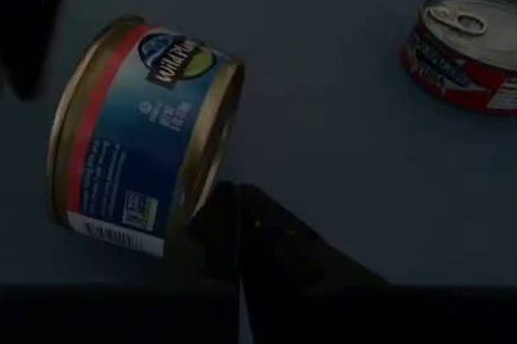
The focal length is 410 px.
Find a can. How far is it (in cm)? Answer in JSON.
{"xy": [147, 109], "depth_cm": 12.4}
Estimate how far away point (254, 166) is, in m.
0.202
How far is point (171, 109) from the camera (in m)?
0.124
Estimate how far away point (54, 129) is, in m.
0.127
